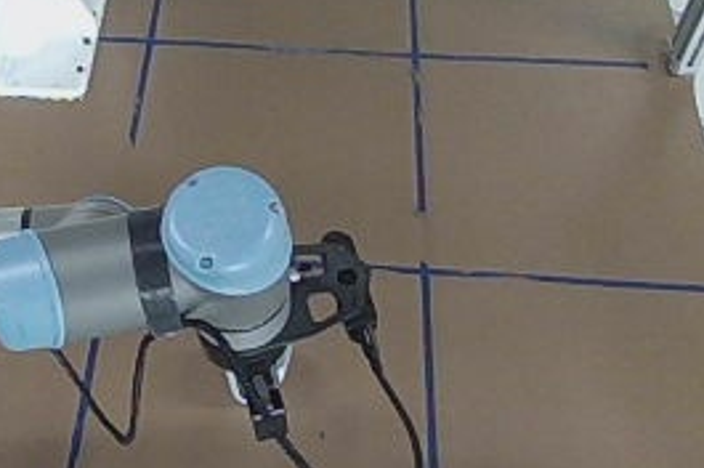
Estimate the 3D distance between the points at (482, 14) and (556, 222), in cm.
41.4
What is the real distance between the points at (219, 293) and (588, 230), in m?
0.83
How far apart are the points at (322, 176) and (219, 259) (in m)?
0.78
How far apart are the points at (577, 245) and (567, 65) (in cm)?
34.1
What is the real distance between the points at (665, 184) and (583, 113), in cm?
16.0
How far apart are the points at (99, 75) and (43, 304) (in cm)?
90.6
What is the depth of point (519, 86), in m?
1.43
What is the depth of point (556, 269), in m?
1.24
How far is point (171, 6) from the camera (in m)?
1.53
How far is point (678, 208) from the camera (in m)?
1.30
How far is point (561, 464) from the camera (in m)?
1.09
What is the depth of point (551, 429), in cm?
111.5
